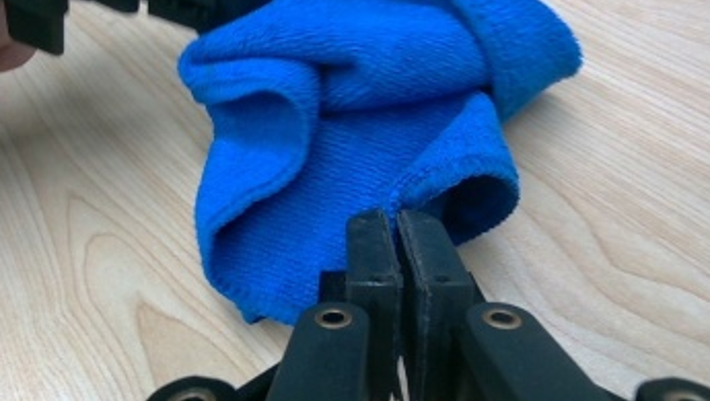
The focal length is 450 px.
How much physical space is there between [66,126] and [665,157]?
0.857 feet

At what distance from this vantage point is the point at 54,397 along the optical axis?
14.1 centimetres

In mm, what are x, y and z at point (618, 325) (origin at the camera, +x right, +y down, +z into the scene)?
(76, 36, 128)

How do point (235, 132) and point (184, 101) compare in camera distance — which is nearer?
point (235, 132)

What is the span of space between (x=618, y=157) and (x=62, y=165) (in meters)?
0.234

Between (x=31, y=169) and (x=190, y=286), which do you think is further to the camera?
(x=31, y=169)

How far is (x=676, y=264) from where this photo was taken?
0.136m

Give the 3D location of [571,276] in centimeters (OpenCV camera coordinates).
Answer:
(6.7, 2.4, 13.9)

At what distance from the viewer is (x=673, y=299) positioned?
5.12 inches

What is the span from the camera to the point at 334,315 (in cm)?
7.0

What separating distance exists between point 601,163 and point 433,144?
88 mm

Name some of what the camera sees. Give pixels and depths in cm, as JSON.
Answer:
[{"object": "cloth", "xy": [369, 85], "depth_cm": 13.4}]

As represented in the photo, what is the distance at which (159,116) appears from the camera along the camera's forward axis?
215 millimetres

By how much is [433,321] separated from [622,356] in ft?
0.280

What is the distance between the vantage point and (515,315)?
68mm

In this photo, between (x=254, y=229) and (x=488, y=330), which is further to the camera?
(x=254, y=229)

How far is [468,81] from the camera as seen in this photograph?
0.144 m

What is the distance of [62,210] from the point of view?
0.619 ft
